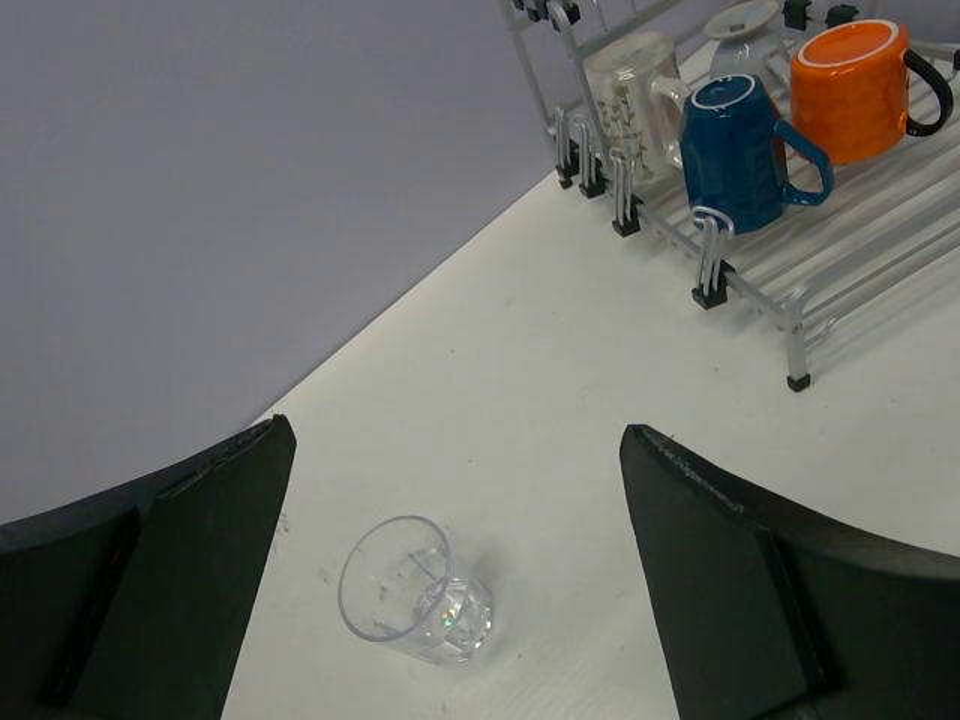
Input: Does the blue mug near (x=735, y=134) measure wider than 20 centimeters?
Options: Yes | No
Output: No
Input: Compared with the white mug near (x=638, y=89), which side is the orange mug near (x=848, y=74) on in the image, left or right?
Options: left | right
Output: right
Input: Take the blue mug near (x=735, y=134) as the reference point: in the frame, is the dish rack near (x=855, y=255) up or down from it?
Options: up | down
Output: down
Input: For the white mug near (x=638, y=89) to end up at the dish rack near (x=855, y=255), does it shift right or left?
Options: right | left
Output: right
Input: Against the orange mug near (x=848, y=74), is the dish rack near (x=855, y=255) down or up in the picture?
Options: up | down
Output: down
